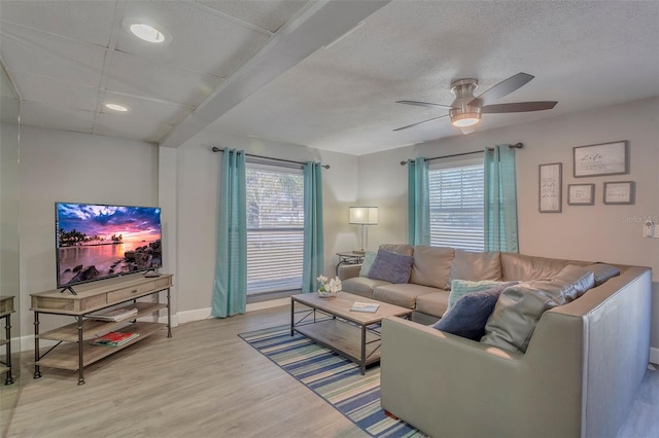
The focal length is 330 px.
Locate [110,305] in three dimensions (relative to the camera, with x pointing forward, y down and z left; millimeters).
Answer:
(2965, 787, 1980)

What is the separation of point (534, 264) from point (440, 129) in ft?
6.30

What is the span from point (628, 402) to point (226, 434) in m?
2.59

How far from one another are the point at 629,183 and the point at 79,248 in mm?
5158

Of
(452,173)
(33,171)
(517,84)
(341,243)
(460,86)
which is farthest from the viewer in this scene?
(341,243)

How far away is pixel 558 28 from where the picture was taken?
1.90 m

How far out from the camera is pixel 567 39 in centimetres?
202

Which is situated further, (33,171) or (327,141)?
(327,141)

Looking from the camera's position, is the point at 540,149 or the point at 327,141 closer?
the point at 540,149

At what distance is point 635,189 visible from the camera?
309cm

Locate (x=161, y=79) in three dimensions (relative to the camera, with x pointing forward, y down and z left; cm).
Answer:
(239, -102, 123)

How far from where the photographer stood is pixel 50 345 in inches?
132

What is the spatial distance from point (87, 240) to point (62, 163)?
1099 mm

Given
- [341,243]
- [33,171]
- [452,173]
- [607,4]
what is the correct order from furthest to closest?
[341,243]
[452,173]
[33,171]
[607,4]

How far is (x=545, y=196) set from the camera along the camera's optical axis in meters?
3.65

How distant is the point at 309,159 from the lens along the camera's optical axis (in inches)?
208

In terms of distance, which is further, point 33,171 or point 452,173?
point 452,173

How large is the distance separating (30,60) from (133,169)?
1977 mm

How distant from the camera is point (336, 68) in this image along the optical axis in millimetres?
2424

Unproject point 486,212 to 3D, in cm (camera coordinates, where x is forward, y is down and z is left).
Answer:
(411, -8, -197)

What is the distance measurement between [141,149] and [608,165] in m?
5.11

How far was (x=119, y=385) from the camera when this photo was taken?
2.61 metres

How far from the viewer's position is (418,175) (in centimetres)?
483
